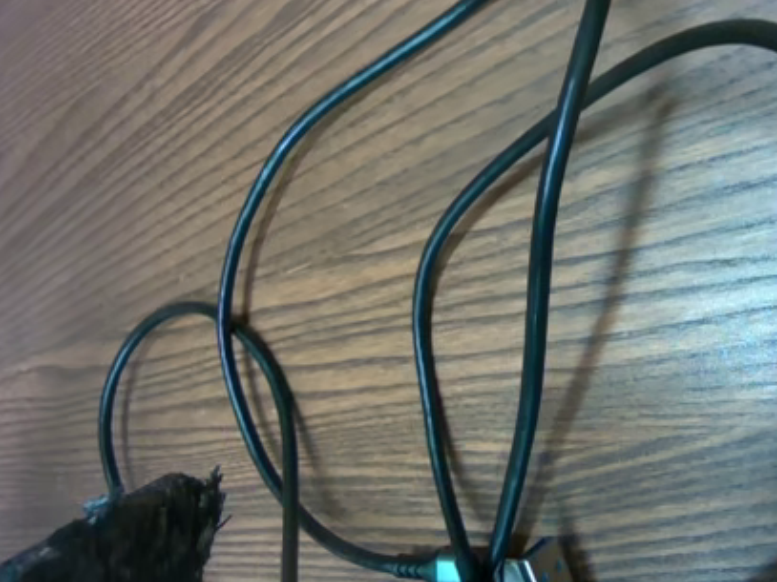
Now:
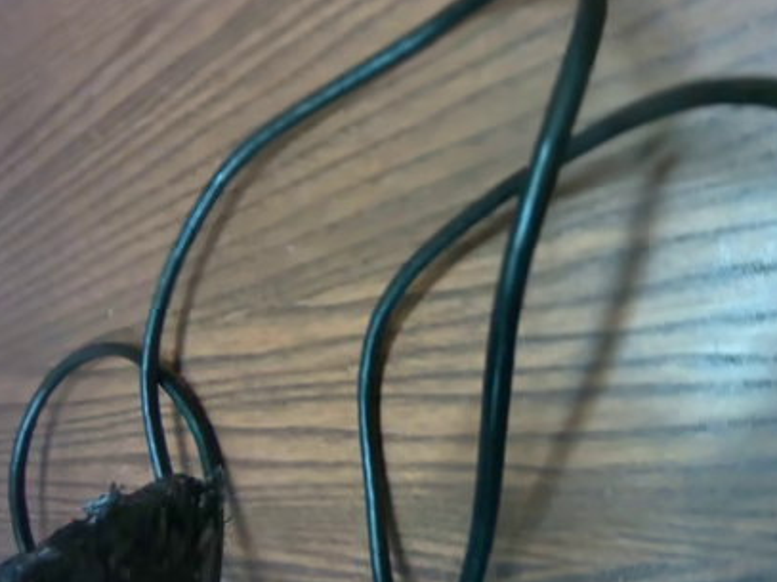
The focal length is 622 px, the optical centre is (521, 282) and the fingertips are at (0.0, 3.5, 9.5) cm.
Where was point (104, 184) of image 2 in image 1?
[170, 165]
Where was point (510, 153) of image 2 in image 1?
[534, 109]
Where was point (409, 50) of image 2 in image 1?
[443, 28]
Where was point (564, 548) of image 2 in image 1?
[594, 433]
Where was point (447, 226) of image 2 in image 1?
[483, 172]
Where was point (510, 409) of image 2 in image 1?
[548, 323]
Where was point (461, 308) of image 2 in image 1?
[497, 242]
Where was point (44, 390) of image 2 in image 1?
[124, 351]
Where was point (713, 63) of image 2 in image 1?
[700, 21]
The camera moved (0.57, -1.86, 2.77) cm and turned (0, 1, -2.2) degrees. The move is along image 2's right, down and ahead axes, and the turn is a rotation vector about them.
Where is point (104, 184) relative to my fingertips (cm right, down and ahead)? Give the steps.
Same point in image 1: (170, 165)
Lens distortion: small
Without the rotation = (170, 165) rotated by (0, -1, 2.2) degrees = (160, 150)
Parallax in x = 160 - 104 = 56 px
Pixels from centre = 160 - 521 = -361 px
Depth = (focal length * move right - pixels from centre * move ahead) / parallax = (622 * 0.57 - (-361) * 2.77) / 56 = (354.54 - (-999.97)) / 56 = 1354.51 / 56 = 24.2 cm
Right of the camera ≈ -16.4 cm
Down from the camera ≈ -3.9 cm
From the fingertips = (right, down, depth) - fingertips = (-16.4, -3.9, 24.2) - (0.0, 3.5, 9.5) = (-16.4, -7.4, 14.7) cm
Between the fingers? no
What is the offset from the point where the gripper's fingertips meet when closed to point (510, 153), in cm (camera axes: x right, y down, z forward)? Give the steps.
Same point in image 1: (534, 109)
Lens distortion: small
Without the rotation = (534, 109) rotated by (0, -1, 2.2) degrees = (530, 109)
Parallax in y = 109 - 153 = -44 px
Pixels from centre = 109 - 282 = -173 px
Depth = (focal length * move down - pixels from centre * move ahead) / parallax = (622 * (-1.86) - (-173) * 2.77) / (-44) = (-1156.92 - (-479.21)) / (-44) = -677.71 / (-44) = 15.4 cm
Right of the camera = (x - centre x) * depth / focal length = (510 - 521) * 15.4 / 622 = -0.3 cm
Down from the camera = (y - centre y) * depth / focal length = (153 - 282) * 15.4 / 622 = -3.2 cm
From the fingertips = (right, down, depth) - fingertips = (-0.3, -3.2, 15.4) - (0.0, 3.5, 9.5) = (-0.3, -6.7, 5.9) cm
Between the fingers? no
